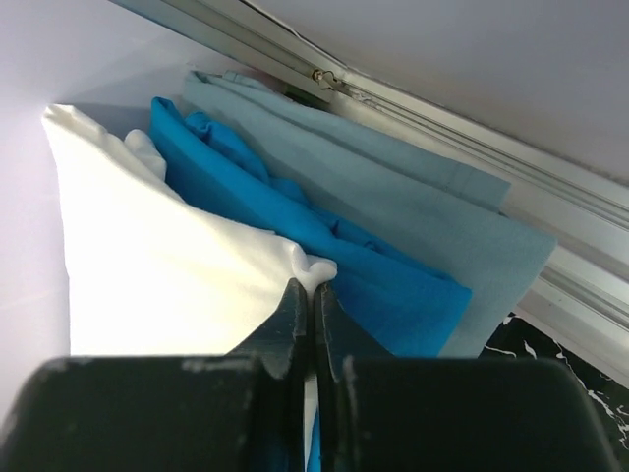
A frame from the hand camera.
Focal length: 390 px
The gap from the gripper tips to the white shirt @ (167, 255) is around 78 mm.
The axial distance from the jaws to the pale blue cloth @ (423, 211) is 28 mm.
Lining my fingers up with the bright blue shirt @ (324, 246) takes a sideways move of 4 mm right.
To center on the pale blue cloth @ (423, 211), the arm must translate right.
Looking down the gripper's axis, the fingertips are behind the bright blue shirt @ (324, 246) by 11 mm.
